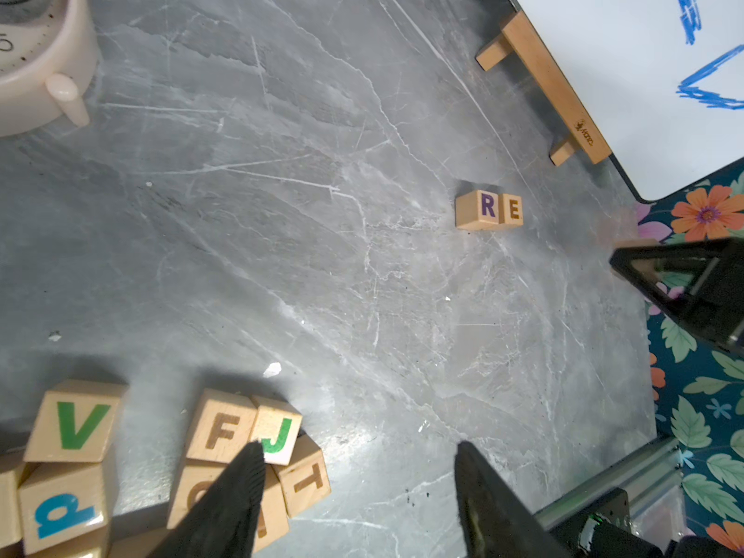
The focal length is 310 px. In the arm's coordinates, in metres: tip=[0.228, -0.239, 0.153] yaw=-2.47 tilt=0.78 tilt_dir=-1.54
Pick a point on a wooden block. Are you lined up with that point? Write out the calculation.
Wooden block: at (74, 428)
Where the gripper would land if lowered vertically: (261, 383)
Offset right in the picture ≈ -0.091 m
Offset up in the picture ≈ -0.007 m
Picture right, in the arm's axes = (cos(yaw), sin(yaw)) = (cos(-2.47), sin(-2.47)) = (-0.783, -0.622)
Picture up, in the arm's axes = (-sin(yaw), cos(yaw)) = (0.622, -0.783)
Move = offset right × picture right + offset up × picture up = -0.091 × (-0.783, -0.622) + (-0.007) × (0.622, -0.783) = (0.067, 0.062) m
New position = tip + move = (0.228, -0.239) + (0.067, 0.062) = (0.295, -0.177) m
Length of the move = √(0.067² + 0.062²) = 0.091 m
Lined up (within 0.02 m)? 0.091 ≥ 0.02, so no
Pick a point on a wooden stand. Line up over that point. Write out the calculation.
Wooden stand: at (517, 39)
Where the gripper would land if lowered vertically: (261, 383)
Offset right in the picture ≈ 0.230 m
Offset up in the picture ≈ 0.307 m
Picture right, in the arm's axes = (cos(yaw), sin(yaw)) = (cos(-2.47), sin(-2.47)) = (-0.783, -0.622)
Picture up, in the arm's axes = (-sin(yaw), cos(yaw)) = (0.622, -0.783)
Move = offset right × picture right + offset up × picture up = 0.230 × (-0.783, -0.622) + 0.307 × (0.622, -0.783) = (0.011, -0.383) m
New position = tip + move = (0.228, -0.239) + (0.011, -0.383) = (0.239, -0.622) m
Length of the move = √(0.011² + (-0.383)²) = 0.383 m
Lined up to begin with (within 0.02 m)? 0.383 ≥ 0.02, so no
